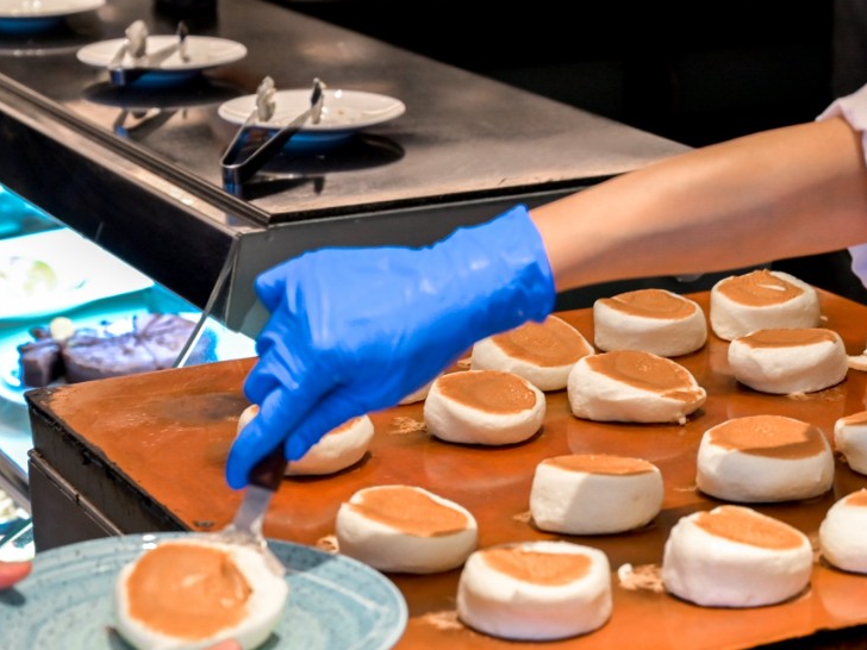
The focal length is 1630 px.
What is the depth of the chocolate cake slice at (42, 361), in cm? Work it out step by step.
Edge pixels: (38, 327), (38, 387)
Real span ~ 10.5 cm
Apparent span = 387 - 327 = 60 px
Depth = focal length * real span / apparent span = 1630 * 10.5 / 60 = 285.2 cm
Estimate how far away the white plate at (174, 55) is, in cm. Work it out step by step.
Edge pixels: (77, 53), (246, 56)
Real span ~ 32.5 cm
Apparent span = sqrt((246 - 77)**2 + (56 - 53)**2) = 169 px
Depth = focal length * real span / apparent span = 1630 * 32.5 / 169 = 313.5 cm
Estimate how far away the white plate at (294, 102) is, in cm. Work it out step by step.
Edge pixels: (217, 112), (405, 112)
Real span ~ 31.8 cm
Apparent span = 405 - 217 = 188 px
Depth = focal length * real span / apparent span = 1630 * 31.8 / 188 = 275.7 cm
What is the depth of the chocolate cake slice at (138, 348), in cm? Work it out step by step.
Edge pixels: (60, 356), (212, 333)
Real span ~ 26.1 cm
Apparent span = sqrt((212 - 60)**2 + (356 - 333)**2) = 154 px
Depth = focal length * real span / apparent span = 1630 * 26.1 / 154 = 276.3 cm
